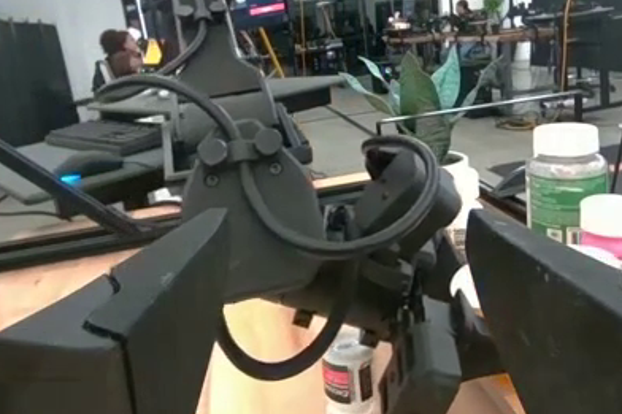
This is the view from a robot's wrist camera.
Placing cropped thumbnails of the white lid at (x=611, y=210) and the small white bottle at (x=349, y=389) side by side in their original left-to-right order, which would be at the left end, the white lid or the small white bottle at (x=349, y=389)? the small white bottle
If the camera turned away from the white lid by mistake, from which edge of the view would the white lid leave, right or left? right
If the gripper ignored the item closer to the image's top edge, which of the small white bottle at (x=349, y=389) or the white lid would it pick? the small white bottle
